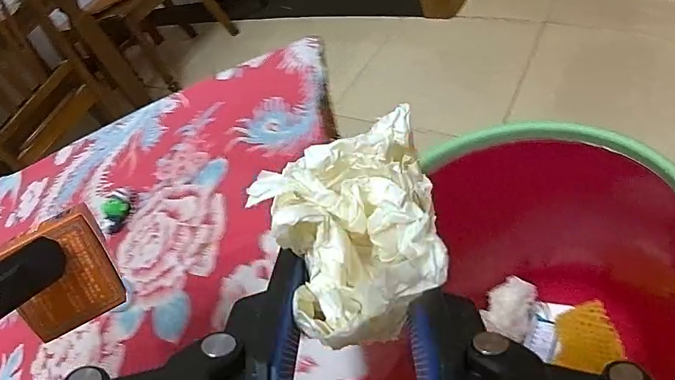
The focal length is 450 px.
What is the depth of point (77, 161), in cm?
48.4
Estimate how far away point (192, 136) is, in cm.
41.5
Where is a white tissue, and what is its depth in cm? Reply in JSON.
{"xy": [351, 206], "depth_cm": 11.5}
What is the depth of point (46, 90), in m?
1.039
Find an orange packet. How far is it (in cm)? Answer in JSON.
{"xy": [91, 288], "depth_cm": 16.5}
